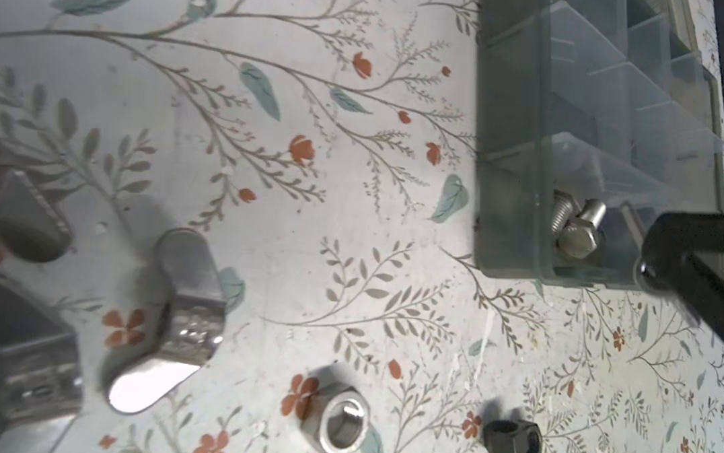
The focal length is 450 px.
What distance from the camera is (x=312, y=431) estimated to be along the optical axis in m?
0.176

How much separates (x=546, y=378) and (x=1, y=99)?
0.289 metres

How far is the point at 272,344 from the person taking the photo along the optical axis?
17.9cm

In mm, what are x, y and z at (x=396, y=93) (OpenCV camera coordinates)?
(19, -63, 228)

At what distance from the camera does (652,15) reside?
316 millimetres

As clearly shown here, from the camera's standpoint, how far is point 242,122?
0.181 m

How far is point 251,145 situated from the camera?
0.597ft

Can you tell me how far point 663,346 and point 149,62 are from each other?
0.446 metres

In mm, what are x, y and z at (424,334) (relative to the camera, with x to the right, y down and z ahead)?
(32, 50, 224)

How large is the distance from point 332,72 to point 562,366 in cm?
23.0

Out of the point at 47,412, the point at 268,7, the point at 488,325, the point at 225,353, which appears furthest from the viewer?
the point at 488,325

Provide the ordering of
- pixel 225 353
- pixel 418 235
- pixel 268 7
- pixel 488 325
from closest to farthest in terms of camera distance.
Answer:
pixel 225 353, pixel 268 7, pixel 418 235, pixel 488 325

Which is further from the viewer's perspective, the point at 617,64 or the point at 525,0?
the point at 617,64

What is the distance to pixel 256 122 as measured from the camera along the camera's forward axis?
18.4cm

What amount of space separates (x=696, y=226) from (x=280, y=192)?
16.0 centimetres

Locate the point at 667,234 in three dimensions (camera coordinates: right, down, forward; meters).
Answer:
(0.118, 0.003, 0.161)

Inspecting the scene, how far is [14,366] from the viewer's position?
0.124m

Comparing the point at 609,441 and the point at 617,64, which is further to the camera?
the point at 609,441

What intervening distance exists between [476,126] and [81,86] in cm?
19.0

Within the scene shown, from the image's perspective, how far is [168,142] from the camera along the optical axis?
0.165 metres

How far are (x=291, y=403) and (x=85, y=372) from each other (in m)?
0.070

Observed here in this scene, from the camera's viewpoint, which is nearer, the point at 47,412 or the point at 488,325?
the point at 47,412

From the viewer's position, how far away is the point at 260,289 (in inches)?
7.04
